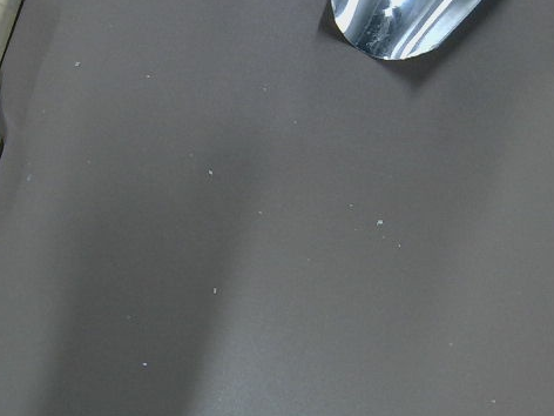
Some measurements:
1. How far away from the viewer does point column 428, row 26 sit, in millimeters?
Around 302 mm.
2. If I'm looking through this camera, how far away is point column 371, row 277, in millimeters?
Around 321 mm.
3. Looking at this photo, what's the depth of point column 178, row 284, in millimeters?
Around 321 mm.
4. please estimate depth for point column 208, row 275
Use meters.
Around 0.321 m.
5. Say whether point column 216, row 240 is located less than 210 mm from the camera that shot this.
No.
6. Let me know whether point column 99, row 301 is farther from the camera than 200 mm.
Yes.
